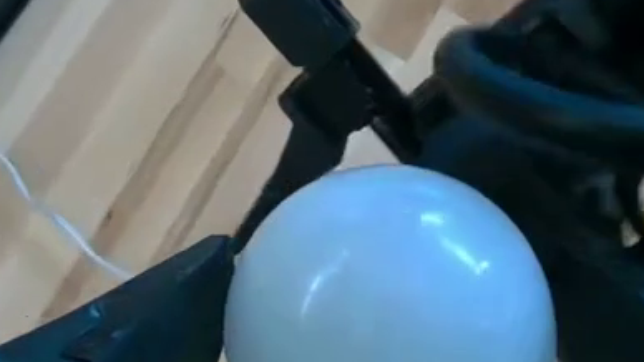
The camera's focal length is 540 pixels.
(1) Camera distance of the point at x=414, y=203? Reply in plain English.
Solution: The point at x=414, y=203 is at a depth of 9.1 centimetres.
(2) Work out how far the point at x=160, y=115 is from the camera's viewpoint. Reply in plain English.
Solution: In this image, the depth of the point at x=160, y=115 is roughly 39.5 centimetres.
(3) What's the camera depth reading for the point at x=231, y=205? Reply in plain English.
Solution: The distance from the camera to the point at x=231, y=205 is 38.8 centimetres.
